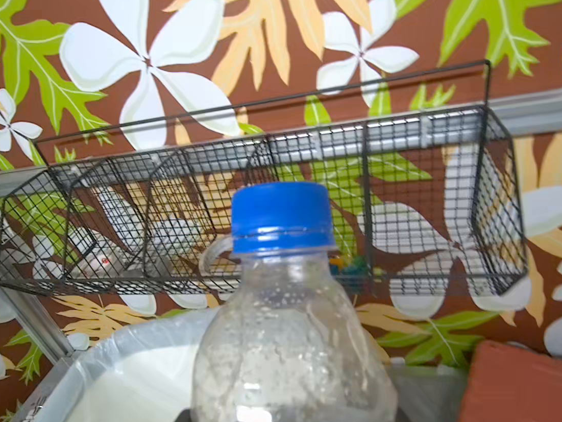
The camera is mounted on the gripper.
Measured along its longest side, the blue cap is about 2.7 cm.
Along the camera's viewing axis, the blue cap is 8.8 cm out.
